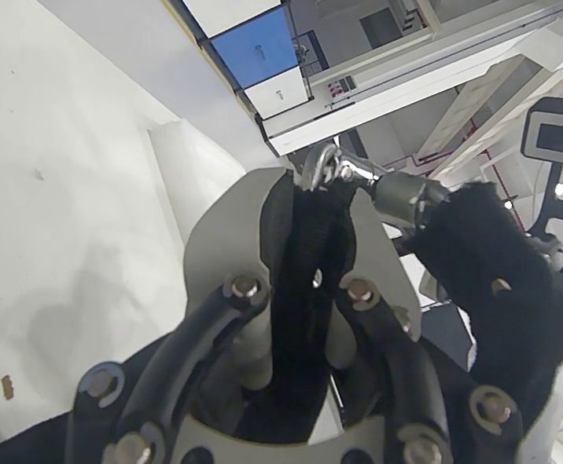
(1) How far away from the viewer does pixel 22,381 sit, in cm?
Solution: It's 18.9 centimetres away.
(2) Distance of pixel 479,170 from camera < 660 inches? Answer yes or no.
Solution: Yes.
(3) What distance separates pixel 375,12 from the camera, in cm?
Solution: 618.6 centimetres from the camera.
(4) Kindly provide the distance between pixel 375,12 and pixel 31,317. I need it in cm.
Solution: Best guess: 733.3 centimetres.
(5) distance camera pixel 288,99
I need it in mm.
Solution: Pixel 288,99 sits about 5364 millimetres away.
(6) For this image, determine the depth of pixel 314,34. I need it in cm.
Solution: About 632.0 centimetres from the camera.
